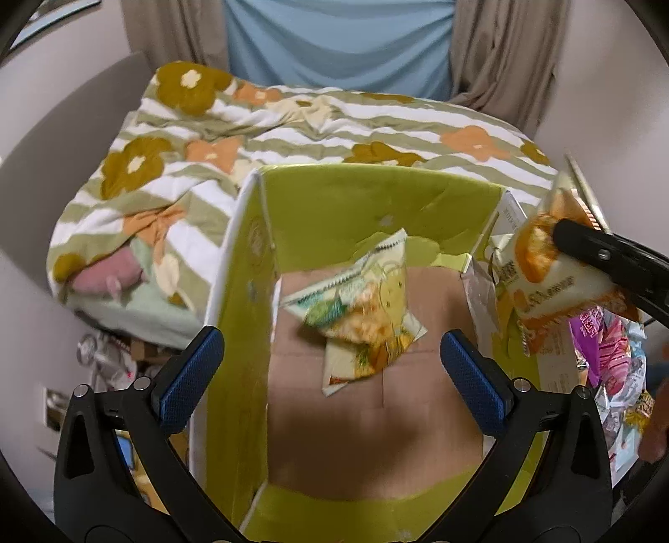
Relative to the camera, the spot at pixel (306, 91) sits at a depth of 93.0 centimeters.
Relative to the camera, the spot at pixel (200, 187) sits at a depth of 53.9 centimeters.
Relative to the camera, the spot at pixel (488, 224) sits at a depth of 23.9 centimeters.
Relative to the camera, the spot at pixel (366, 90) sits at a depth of 118.2 centimeters.
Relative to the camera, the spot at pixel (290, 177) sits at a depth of 20.4 centimeters.
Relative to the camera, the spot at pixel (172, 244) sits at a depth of 47.5 centimeters.
